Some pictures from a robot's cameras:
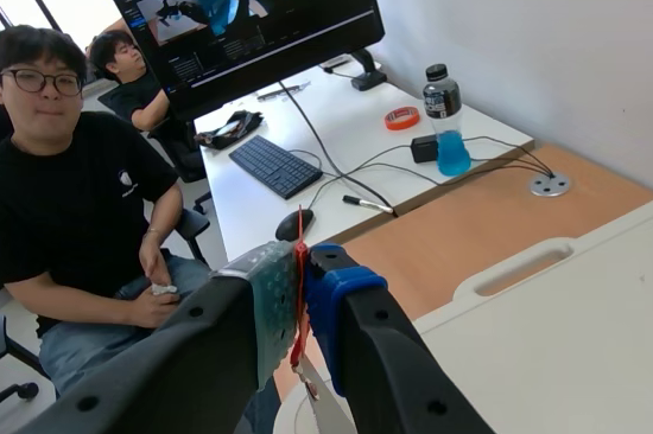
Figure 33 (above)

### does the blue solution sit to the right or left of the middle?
Right.

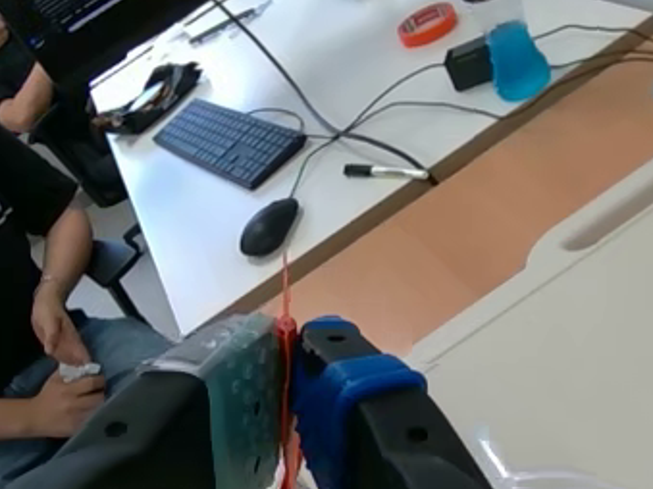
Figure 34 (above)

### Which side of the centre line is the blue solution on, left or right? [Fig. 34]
Right.

